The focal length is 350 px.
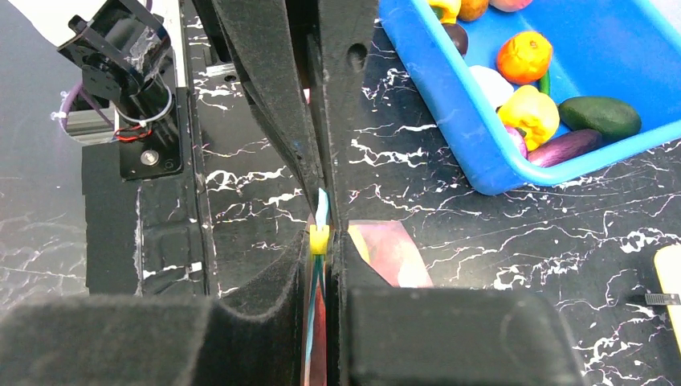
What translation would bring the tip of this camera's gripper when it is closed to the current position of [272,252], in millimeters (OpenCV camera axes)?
(-69, 45, 245)

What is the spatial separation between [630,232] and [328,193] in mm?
502

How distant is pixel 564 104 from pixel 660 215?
0.652 feet

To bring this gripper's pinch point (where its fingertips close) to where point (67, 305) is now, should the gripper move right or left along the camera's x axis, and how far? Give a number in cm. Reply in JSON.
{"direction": "left", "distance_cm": 1.8}

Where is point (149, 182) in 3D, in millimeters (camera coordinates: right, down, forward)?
(-225, -16, 407)

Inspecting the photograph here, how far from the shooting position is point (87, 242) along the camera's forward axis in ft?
1.23

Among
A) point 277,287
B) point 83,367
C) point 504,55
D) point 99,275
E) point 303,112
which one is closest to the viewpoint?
point 83,367

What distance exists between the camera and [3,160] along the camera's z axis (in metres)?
0.40

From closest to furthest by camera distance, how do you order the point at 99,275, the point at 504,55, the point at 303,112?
the point at 303,112, the point at 99,275, the point at 504,55

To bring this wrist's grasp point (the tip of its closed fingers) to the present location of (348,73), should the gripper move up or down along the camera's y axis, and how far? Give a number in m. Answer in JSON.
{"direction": "up", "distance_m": 0.062}

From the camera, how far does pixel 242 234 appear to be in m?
0.40

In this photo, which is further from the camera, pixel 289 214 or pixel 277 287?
pixel 289 214

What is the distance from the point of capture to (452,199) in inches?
17.49

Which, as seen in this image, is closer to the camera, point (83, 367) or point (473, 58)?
point (83, 367)

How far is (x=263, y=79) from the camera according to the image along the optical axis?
4.69 inches

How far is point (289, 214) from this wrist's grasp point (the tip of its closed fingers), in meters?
0.27

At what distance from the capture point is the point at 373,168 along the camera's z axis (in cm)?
44.7

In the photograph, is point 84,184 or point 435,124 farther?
point 435,124

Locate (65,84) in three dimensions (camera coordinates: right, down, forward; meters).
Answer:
(-0.354, -0.145, 0.442)

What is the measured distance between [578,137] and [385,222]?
10.85 inches

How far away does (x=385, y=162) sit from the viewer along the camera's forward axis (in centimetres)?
45.2

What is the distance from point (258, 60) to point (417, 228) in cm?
34.2

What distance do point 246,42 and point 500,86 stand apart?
0.47 m

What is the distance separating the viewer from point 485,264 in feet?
1.37

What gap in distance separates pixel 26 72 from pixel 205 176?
0.28 m

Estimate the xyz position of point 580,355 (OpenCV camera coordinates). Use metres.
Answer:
(0.272, 0.181, 0.391)

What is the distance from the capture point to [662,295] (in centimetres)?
39.1
